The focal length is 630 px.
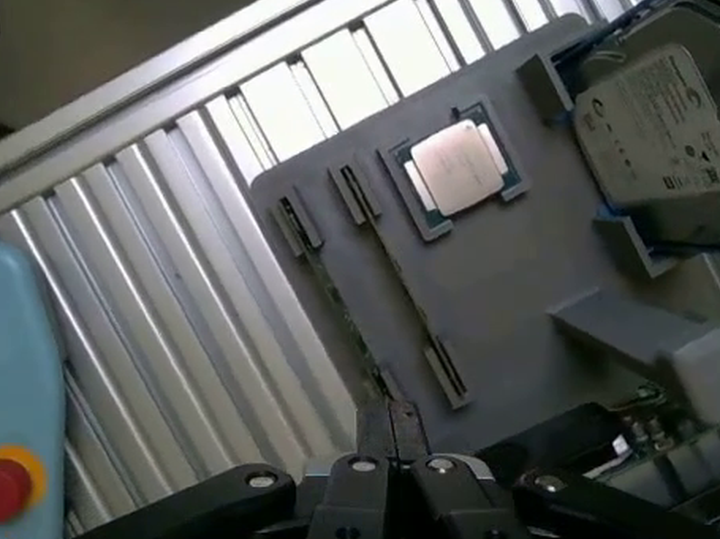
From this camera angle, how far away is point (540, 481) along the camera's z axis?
0.107 m

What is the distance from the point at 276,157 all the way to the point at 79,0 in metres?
1.038

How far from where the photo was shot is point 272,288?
35.6cm

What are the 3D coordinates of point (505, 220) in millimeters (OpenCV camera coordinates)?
(80, -27, 346)

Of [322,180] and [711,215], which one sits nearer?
[711,215]

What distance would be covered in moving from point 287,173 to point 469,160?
0.099 metres

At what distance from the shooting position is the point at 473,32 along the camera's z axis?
0.346 metres

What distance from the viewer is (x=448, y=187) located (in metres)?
0.330

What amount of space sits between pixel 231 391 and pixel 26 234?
14.9 centimetres

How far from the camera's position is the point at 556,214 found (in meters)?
0.346

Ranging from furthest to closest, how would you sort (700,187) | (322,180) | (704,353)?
(322,180) > (700,187) > (704,353)

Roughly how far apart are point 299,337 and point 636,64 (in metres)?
0.218

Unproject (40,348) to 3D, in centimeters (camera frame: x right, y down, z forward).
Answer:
(-16.6, 4.1, 31.8)

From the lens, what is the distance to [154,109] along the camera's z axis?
0.346 meters

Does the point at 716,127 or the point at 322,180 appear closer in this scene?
the point at 716,127

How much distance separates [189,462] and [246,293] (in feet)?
0.342

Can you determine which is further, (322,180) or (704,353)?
(322,180)

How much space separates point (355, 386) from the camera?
35.9 cm

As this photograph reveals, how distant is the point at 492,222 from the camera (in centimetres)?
34.6

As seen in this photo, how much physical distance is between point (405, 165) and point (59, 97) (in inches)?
42.04

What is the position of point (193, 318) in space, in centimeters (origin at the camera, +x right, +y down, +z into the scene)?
(-9.6, 2.8, 35.9)

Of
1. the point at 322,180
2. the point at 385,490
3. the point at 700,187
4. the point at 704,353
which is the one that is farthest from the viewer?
the point at 322,180

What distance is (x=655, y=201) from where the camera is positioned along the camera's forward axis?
29.4 cm
